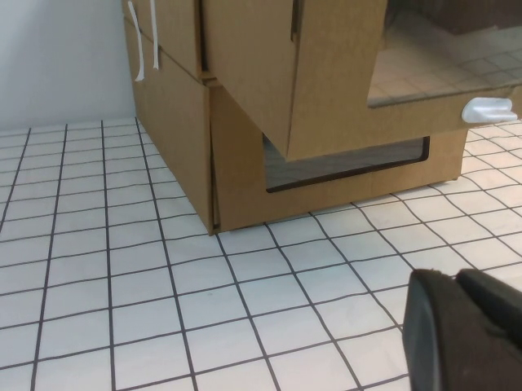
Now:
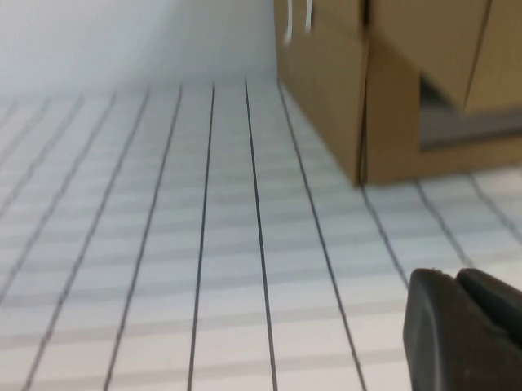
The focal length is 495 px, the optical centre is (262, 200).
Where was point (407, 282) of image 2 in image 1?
[257, 331]
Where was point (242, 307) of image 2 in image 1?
[85, 381]
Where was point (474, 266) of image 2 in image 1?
[318, 308]
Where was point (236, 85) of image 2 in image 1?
[91, 122]
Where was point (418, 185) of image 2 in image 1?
[268, 227]
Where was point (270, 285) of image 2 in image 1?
[117, 351]
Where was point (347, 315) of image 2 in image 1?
[196, 376]
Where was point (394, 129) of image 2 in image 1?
[241, 175]
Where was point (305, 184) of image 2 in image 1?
[160, 231]
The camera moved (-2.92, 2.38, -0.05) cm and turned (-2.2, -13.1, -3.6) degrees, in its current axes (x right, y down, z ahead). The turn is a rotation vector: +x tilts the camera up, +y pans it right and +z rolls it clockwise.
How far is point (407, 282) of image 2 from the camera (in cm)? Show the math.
In image 1: (257, 331)
Lens distortion: small
With the camera's turn undone = (257, 331) rotated by (2.2, 13.1, 3.6) degrees = (364, 316)
Parallax in x = 364 − 407 = -43 px
Pixels from centre = 364 − 262 = 102 px
Depth = (focal length × move right − pixels from centre × move ahead) / parallax = (495 × (-2.92) − 102 × (-0.05)) / (-43) = (-1445.4 − (-5.1)) / (-43) = -1440.3 / (-43) = 33.5 cm
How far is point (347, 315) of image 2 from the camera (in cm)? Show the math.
In image 1: (196, 376)
Lens distortion: small
With the camera's turn undone = (196, 376) rotated by (2.2, 13.1, 3.6) degrees = (300, 353)
Parallax in x = 300 − 347 = -47 px
Pixels from centre = 300 − 262 = 38 px
Depth = (focal length × move right − pixels from centre × move ahead) / parallax = (495 × (-2.92) − 38 × (-0.05)) / (-47) = (-1445.4 − (-1.9)) / (-47) = -1443.5 / (-47) = 30.7 cm
